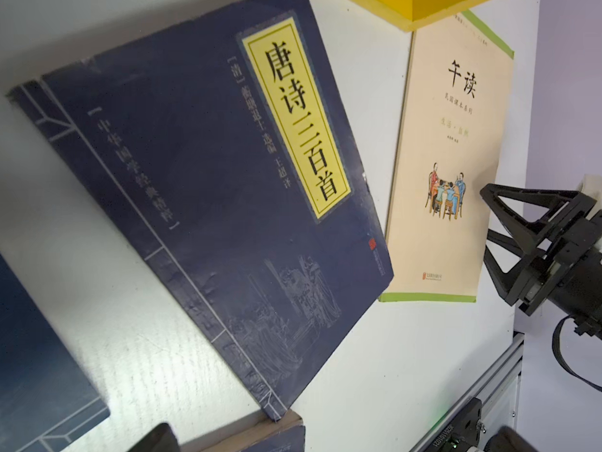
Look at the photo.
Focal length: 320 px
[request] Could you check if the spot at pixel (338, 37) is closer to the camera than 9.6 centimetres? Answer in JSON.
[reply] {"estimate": false}
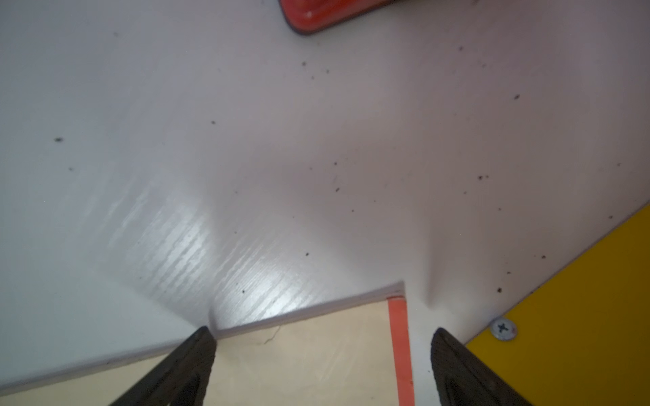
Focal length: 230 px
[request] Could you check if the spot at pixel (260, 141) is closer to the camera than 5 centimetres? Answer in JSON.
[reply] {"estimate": false}
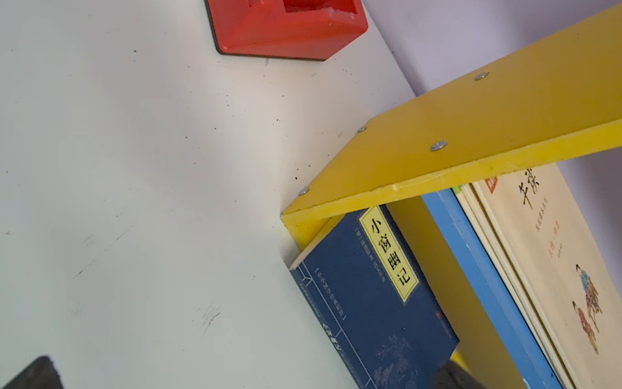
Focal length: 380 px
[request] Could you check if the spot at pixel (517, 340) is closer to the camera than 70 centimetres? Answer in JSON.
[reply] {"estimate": true}
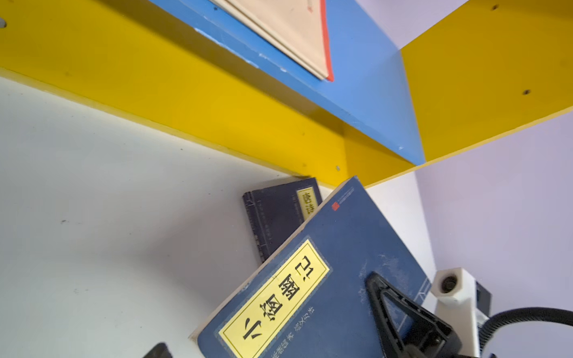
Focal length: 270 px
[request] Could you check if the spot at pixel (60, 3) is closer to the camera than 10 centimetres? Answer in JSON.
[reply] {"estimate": false}
